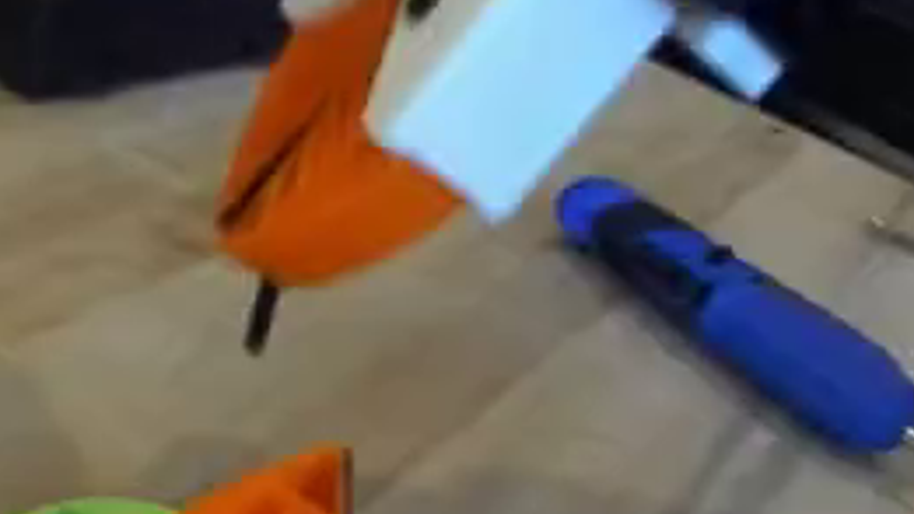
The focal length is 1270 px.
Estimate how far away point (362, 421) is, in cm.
48.9
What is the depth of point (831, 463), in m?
0.56
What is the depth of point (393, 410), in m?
0.50
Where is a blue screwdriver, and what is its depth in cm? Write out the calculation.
Location: (747, 319)
Opposite edges: (722, 361), (777, 279)
Size in pixels = sqrt((777 - 722)^2 + (361 - 279)^2) = 99 px
Real size ≈ 4.5 cm
Depth = focal length * real size / size in pixels = 1270 * 4.5 / 99 = 57.7 cm
